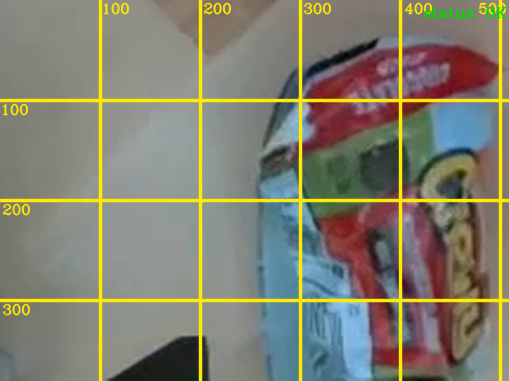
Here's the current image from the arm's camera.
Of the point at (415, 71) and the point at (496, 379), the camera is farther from the point at (496, 379).
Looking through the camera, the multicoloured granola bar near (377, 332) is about 11.6 cm away.
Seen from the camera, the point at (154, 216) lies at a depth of 13.8 cm.
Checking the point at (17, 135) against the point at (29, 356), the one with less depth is the point at (17, 135).
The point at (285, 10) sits 11.8 cm from the camera.
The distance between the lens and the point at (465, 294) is 11.6 cm.
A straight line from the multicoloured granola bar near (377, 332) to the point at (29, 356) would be 7.9 cm long.
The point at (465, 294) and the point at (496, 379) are 3.9 cm apart.
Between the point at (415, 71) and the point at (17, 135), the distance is 7.0 cm.
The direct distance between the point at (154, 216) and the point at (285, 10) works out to 4.4 cm.
